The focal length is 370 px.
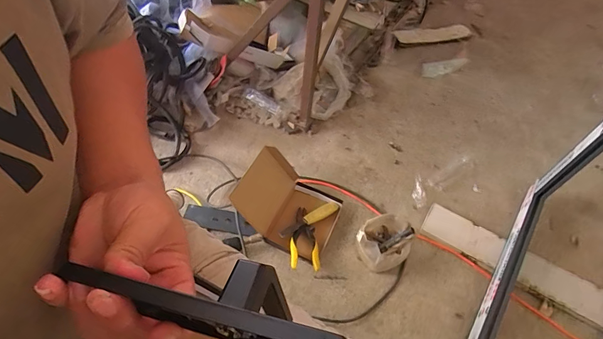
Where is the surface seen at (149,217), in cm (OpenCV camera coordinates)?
(-11.1, 3.5, 26.6)

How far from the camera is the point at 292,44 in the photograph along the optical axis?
1.361 meters

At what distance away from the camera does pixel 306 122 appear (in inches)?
46.58

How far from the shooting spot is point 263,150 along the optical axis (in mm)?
991

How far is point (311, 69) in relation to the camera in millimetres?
1060

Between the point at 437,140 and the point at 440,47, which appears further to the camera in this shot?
the point at 440,47

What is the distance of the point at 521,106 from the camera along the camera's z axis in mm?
1404

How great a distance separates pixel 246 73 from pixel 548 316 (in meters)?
1.102

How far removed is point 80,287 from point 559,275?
110.4 centimetres

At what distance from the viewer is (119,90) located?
0.373 metres

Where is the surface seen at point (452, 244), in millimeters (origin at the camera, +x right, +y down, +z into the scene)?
(402, 199, 983)

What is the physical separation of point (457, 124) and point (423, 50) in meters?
0.408

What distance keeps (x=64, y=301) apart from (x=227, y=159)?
917mm

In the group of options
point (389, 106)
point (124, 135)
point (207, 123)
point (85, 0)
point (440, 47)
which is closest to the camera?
point (85, 0)

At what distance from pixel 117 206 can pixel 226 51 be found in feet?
3.224

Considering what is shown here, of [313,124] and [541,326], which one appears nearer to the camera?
[541,326]

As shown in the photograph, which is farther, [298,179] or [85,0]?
[298,179]

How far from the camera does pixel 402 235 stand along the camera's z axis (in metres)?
0.901

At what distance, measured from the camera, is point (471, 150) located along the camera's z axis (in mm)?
1228

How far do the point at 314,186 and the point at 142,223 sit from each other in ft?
2.647

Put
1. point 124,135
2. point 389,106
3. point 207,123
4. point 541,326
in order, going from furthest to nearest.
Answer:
point 389,106 → point 207,123 → point 541,326 → point 124,135

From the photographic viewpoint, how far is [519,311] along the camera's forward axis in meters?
0.908

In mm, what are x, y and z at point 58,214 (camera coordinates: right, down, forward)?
(-182, 34, 271)
